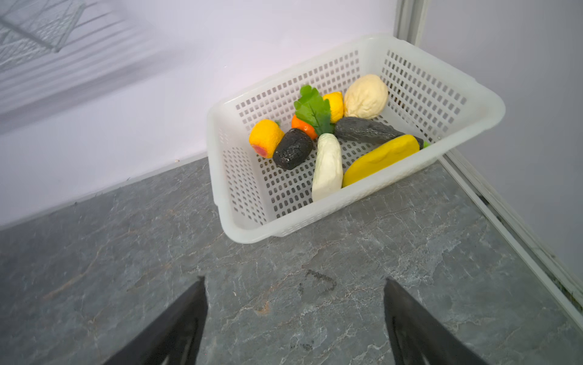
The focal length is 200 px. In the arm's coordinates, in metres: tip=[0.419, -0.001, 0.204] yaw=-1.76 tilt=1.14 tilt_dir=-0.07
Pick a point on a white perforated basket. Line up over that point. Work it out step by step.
White perforated basket: at (253, 196)
Going straight down, the gripper lands at: (332, 324)
Error right in the image ~ -0.101 m
Error up in the image ~ 0.154 m
Image right, in the arm's axes = (cos(yaw), sin(yaw)) = (cos(-1.76), sin(-1.76)) = (-0.188, -0.982)
Image up, in the arm's axes = (-sin(yaw), cos(yaw)) = (0.982, -0.188)
Move = error right * image right + error up * image up = -0.101 * (-0.188, -0.982) + 0.154 * (0.982, -0.188) = (0.170, 0.070) m
New position = tip + move = (0.419, -0.001) + (0.170, 0.070) = (0.589, 0.069) m
Length of the move = sqrt(0.170**2 + 0.070**2) = 0.184 m
Already lined up (within 0.02 m)? 0.184 >= 0.02, so no
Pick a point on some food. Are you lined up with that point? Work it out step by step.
Food: at (313, 135)
Going straight down, the gripper lands at: (332, 324)
Error right in the image ~ 0.001 m
Error up in the image ~ 0.258 m
Image right, in the arm's axes = (cos(yaw), sin(yaw)) = (cos(-1.76), sin(-1.76)) = (-0.188, -0.982)
Image up, in the arm's axes = (-sin(yaw), cos(yaw)) = (0.982, -0.188)
Move = error right * image right + error up * image up = 0.001 * (-0.188, -0.982) + 0.258 * (0.982, -0.188) = (0.253, -0.049) m
New position = tip + move = (0.419, -0.001) + (0.253, -0.049) = (0.672, -0.050) m
Length of the move = sqrt(0.253**2 + (-0.049)**2) = 0.258 m
Lined up (within 0.02 m)? 0.258 >= 0.02, so no
